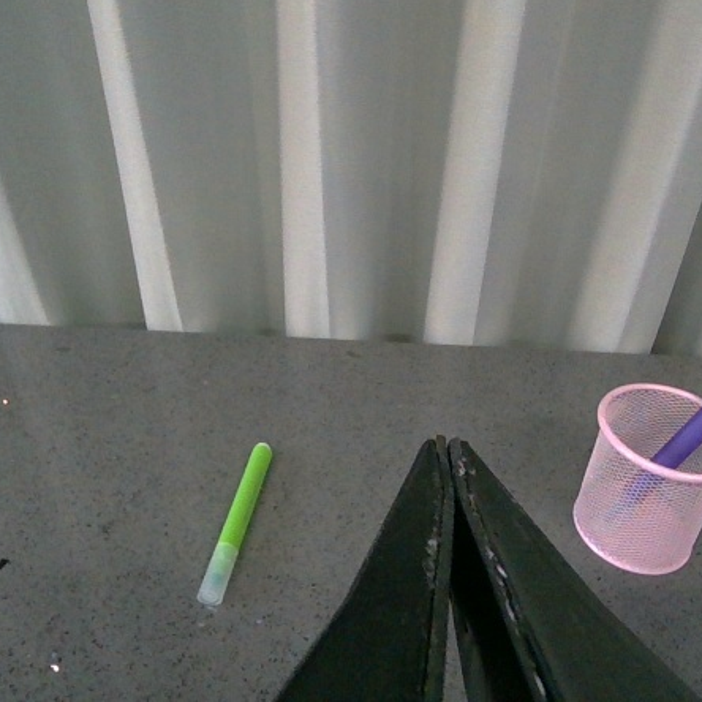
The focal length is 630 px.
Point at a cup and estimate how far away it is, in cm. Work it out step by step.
Location: (641, 511)
Edges: (600, 555), (694, 395)
Apparent size = sqrt((694 - 600)**2 + (555 - 395)**2) = 186 px
True size ~ 12.5 cm
Depth = focal length * true size / apparent size = 630 * 12.5 / 186 = 42.3 cm
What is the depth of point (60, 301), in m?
0.647
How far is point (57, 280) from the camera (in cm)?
63.6
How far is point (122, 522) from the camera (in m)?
0.432
